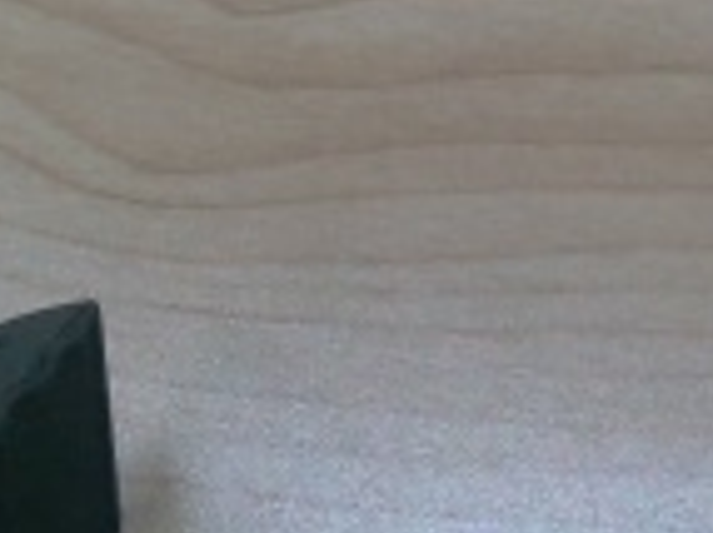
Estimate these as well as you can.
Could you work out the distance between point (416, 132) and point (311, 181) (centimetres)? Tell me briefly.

approx 1.4 cm

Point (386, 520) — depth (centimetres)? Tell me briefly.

Close to 10.4 cm.

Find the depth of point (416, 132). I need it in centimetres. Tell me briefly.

Around 12.7 cm.

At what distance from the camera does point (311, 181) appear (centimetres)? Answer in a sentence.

Point (311, 181) sits about 12.5 cm away.

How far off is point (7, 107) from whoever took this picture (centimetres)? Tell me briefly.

Around 13.3 cm.

